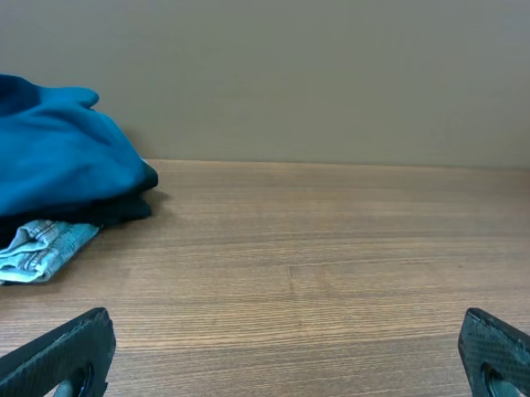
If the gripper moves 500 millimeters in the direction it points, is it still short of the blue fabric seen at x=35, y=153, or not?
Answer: No
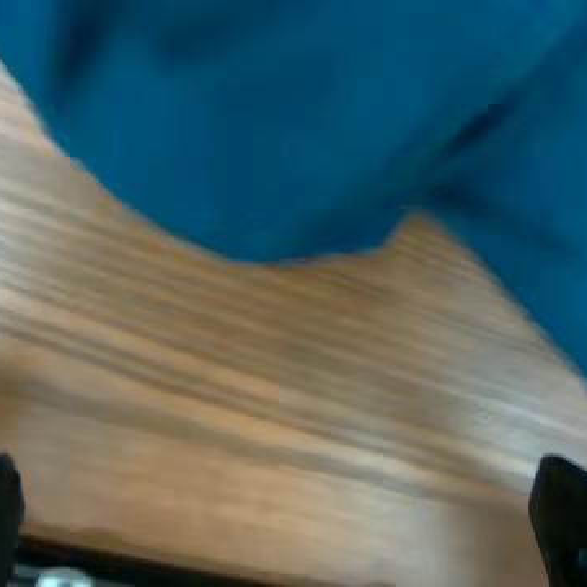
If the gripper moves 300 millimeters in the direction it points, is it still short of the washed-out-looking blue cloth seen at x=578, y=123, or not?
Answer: No
